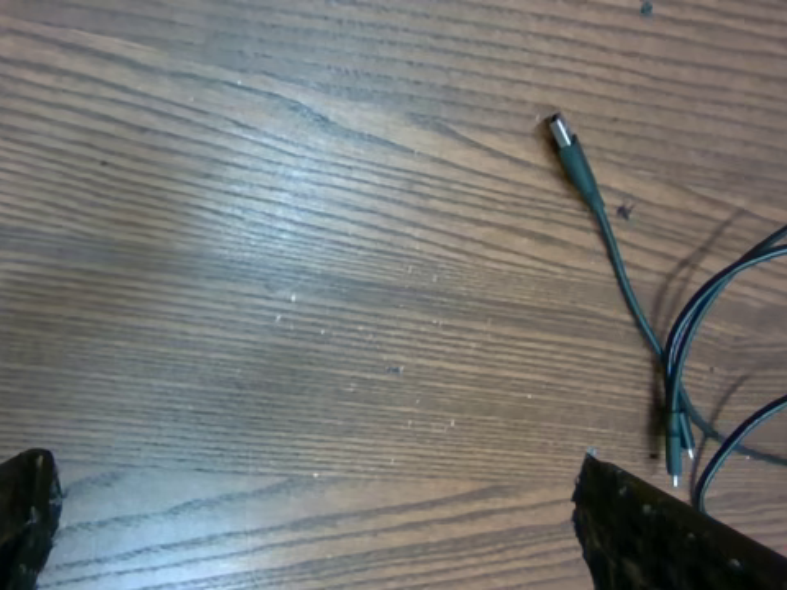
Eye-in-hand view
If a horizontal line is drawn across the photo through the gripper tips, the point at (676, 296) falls above it.
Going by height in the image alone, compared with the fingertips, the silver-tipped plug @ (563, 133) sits higher.
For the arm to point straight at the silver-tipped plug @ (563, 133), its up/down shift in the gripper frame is 1.3 inches up.
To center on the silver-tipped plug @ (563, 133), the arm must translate right.
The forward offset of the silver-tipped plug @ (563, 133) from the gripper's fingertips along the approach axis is 7.1 inches.
